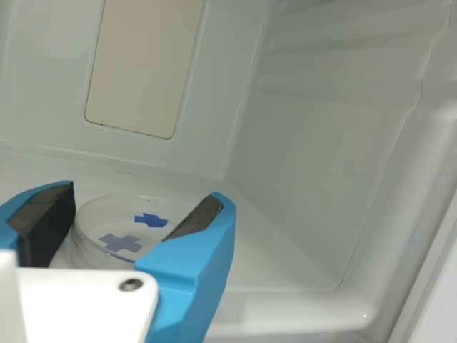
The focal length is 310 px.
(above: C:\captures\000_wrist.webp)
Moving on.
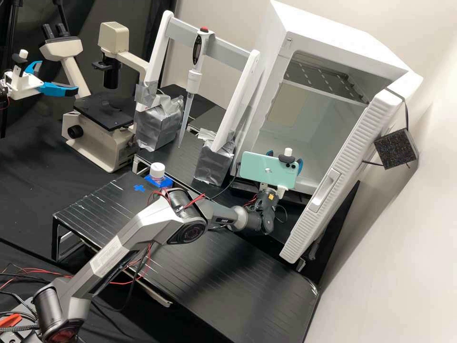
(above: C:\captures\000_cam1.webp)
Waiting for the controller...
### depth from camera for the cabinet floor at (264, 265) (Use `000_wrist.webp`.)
The camera is 9.2 in from the cabinet floor at (264, 265).

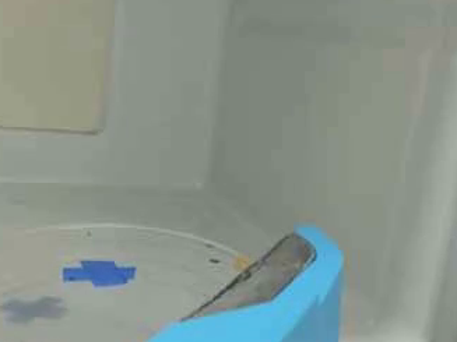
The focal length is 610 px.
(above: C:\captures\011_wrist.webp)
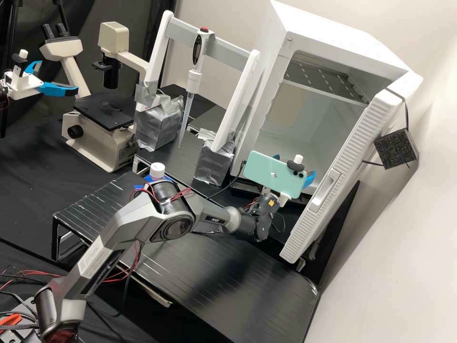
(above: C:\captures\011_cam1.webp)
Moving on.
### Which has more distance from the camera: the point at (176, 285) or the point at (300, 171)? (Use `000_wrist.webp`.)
That would be the point at (300, 171).

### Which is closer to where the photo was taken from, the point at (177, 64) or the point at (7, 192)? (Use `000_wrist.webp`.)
The point at (7, 192), it seems.

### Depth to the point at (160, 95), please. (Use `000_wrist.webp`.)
Depth: 14.9 in.

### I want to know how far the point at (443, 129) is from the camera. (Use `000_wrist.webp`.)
About 7.0 in.

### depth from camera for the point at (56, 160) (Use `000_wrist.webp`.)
13.2 in.

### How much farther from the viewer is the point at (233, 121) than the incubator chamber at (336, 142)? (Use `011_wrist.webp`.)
The gap is 5.0 in.

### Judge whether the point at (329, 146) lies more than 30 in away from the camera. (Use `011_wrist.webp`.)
No.

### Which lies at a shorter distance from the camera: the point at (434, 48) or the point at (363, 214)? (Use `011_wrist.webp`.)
The closer one is the point at (434, 48).

